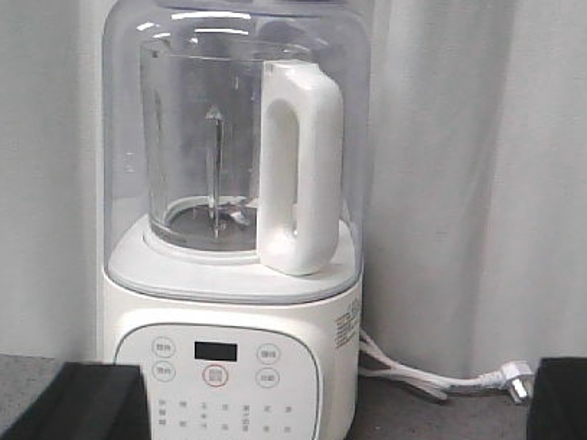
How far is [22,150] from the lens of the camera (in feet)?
2.215

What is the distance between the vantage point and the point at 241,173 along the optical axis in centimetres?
54.1

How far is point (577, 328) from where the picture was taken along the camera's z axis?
0.677 metres

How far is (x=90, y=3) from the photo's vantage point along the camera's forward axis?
0.650m

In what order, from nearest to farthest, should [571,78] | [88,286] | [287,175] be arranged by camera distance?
1. [287,175]
2. [571,78]
3. [88,286]

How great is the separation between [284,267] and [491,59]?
10.79 inches

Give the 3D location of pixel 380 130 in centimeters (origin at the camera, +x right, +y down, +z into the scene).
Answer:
(7.8, -8.0, 63.4)

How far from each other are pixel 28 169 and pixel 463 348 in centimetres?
44.8

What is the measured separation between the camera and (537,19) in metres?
0.613

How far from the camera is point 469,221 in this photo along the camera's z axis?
667 millimetres

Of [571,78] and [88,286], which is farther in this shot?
[88,286]

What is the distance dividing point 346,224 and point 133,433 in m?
0.447

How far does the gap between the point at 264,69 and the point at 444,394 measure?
0.362 meters

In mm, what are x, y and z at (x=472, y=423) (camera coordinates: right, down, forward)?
(163, 186, 645)

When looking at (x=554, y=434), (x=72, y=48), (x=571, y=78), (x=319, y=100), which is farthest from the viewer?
(x=72, y=48)

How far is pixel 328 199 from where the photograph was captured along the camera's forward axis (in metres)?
0.496

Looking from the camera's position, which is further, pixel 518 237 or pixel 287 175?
pixel 518 237

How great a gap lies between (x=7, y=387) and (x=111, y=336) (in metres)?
0.229

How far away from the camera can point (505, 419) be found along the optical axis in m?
0.653

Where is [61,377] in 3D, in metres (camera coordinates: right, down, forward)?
(-0.033, 0.022, 0.104)

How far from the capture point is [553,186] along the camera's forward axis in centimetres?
64.6

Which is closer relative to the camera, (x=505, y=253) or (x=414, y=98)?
(x=414, y=98)
